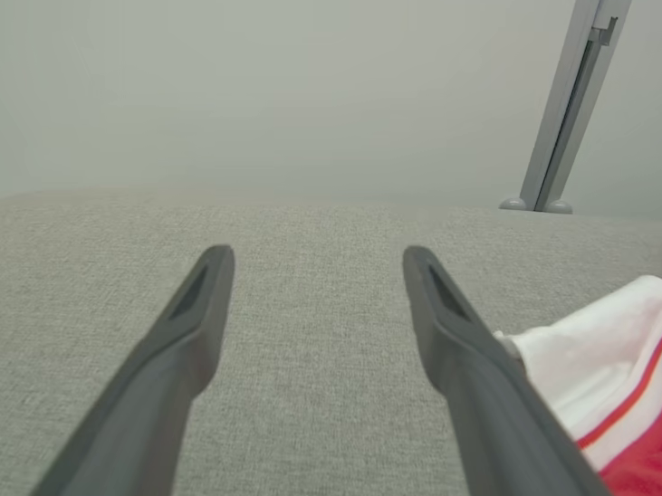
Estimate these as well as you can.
Prompt: the camera and the grey metal post at (571, 98) more than 400mm apart?
Response: yes

Prompt: How far away from the viewer does the spot at pixel (517, 300) sit?
Response: 264mm

Prompt: What's the front-to-back distance from the spot at pixel (221, 467) to the spot at pixel (213, 19), relative to the camera?
Response: 386mm

Prompt: Now find how far the grey metal post at (571, 98) is from the spot at pixel (504, 56).
Response: 120mm

Prompt: What is the distance between the camera and the spot at pixel (504, 56)?
Response: 560mm

